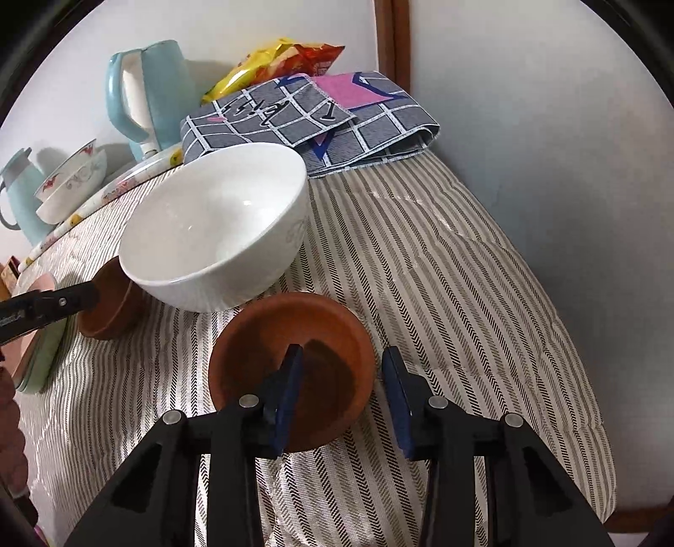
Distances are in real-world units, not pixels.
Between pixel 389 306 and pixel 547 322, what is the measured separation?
112 millimetres

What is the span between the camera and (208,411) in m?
0.116

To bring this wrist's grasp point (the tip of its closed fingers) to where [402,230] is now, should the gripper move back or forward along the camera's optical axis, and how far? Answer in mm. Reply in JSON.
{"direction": "forward", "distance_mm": 52}

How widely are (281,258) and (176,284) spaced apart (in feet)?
0.171

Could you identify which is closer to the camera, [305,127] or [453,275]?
[453,275]

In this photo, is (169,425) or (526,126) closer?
(169,425)

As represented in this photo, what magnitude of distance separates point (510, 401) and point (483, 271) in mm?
87

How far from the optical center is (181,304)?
0.112m

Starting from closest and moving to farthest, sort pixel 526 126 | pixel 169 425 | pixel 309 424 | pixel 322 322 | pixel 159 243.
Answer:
pixel 169 425, pixel 309 424, pixel 322 322, pixel 159 243, pixel 526 126

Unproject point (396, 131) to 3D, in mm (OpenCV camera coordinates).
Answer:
(51, -147, 209)

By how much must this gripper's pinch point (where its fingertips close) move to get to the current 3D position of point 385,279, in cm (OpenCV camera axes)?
(2.6, -4.1, 2.9)

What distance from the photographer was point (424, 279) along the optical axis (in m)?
0.157

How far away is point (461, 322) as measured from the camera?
0.453 feet

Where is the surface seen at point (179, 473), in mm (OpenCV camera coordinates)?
(-43, 49, 45)

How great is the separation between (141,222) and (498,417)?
9.54 inches

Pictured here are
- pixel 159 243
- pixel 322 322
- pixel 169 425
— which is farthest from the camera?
pixel 159 243

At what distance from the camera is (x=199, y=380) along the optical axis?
12.6 centimetres

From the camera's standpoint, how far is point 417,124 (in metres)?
0.201

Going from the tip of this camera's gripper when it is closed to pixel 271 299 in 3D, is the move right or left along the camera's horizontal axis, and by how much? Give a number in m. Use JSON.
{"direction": "left", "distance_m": 0.034}

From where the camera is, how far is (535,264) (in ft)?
0.901

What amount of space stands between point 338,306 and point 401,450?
75 millimetres

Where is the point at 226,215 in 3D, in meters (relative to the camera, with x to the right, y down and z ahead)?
(-0.083, -0.052, 0.168)

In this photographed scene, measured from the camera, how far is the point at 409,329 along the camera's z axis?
0.454 feet

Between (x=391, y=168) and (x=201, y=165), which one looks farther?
(x=391, y=168)

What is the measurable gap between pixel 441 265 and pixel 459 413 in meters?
0.111

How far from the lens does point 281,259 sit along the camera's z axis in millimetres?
125

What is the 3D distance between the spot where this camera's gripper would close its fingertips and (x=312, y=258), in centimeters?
7.2
